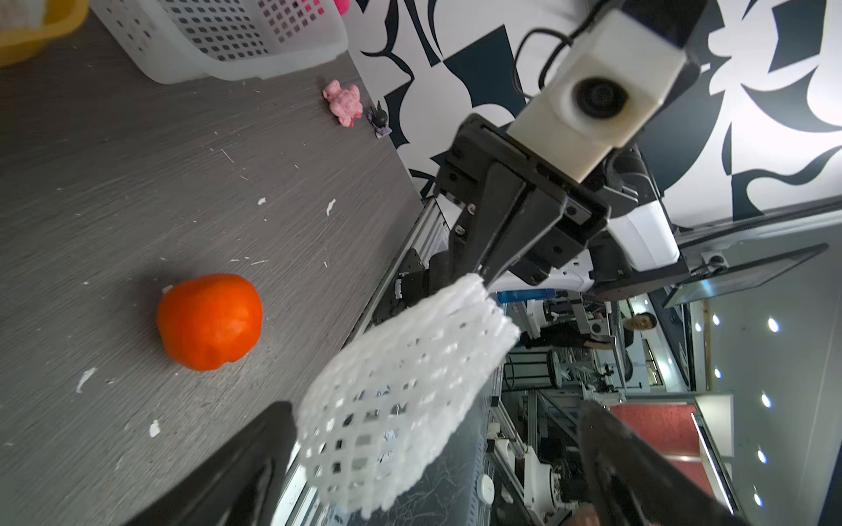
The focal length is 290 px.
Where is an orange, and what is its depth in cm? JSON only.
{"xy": [212, 307], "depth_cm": 22.9}
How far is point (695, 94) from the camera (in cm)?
52.5
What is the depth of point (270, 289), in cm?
34.8
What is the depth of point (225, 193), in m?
0.325
